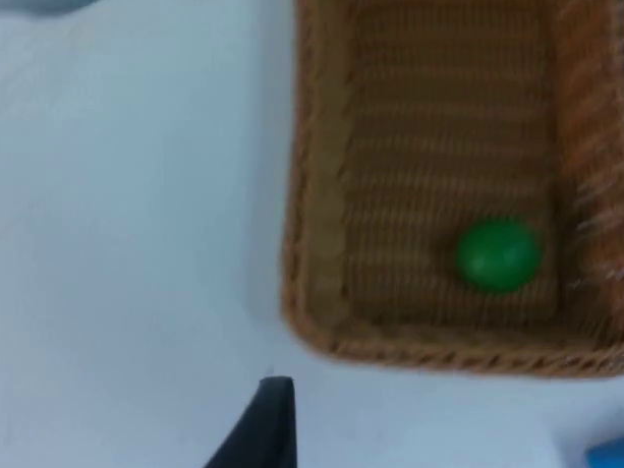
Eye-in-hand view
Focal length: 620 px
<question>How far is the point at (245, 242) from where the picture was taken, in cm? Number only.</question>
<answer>38.8</answer>
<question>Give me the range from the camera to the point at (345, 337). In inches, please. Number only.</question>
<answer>12.2</answer>
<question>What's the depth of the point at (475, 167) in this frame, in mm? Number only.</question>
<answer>384</answer>
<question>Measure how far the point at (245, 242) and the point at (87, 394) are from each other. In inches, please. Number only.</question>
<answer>5.0</answer>
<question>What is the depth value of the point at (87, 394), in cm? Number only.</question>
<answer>36.4</answer>
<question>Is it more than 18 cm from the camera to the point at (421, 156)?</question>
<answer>yes</answer>
